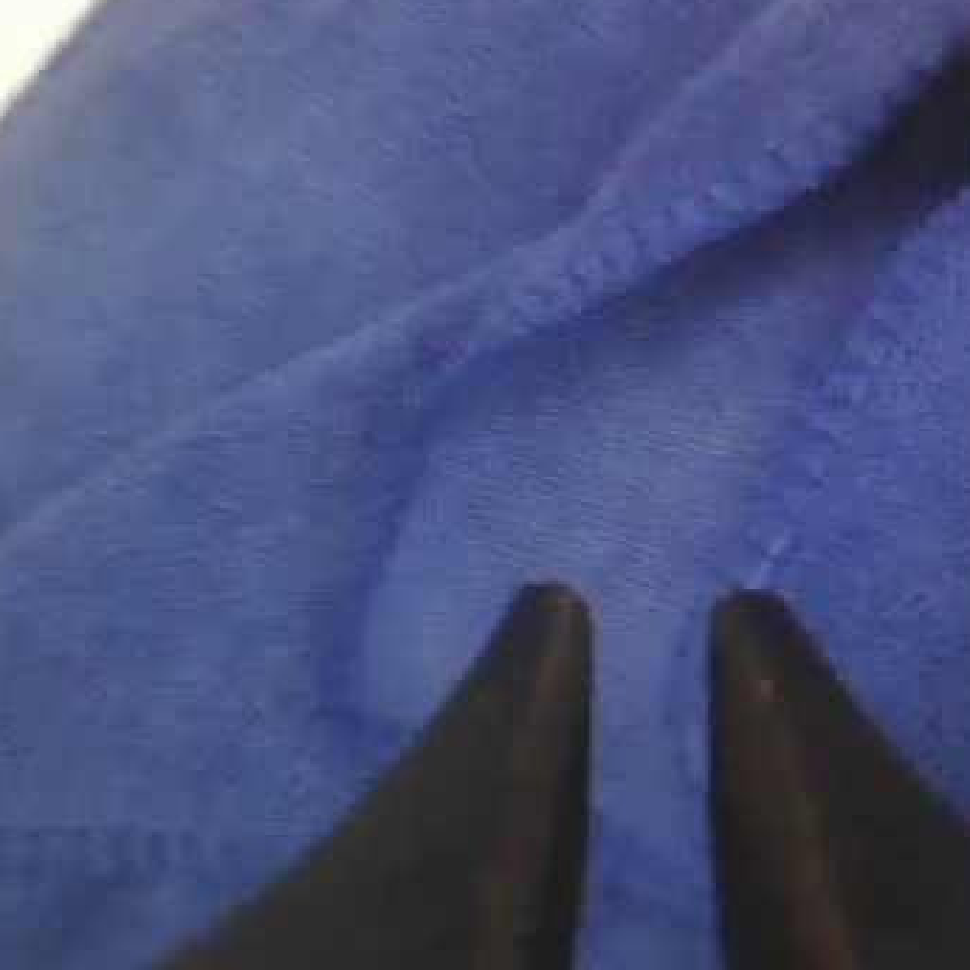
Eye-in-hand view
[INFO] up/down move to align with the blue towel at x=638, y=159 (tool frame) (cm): up: 3
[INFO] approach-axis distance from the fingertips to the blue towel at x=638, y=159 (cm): 8
